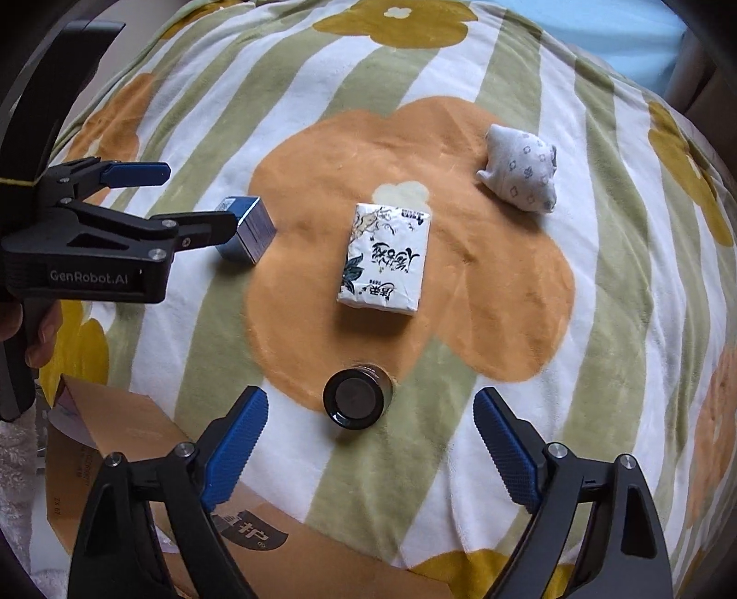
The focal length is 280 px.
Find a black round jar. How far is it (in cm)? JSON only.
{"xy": [357, 400], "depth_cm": 14.8}
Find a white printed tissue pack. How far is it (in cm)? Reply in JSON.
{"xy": [385, 257], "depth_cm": 16.5}
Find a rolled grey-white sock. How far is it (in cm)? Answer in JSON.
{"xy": [520, 170], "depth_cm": 16.5}
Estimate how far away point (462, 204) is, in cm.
19.8
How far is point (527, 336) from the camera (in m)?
0.158
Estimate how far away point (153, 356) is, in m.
0.198
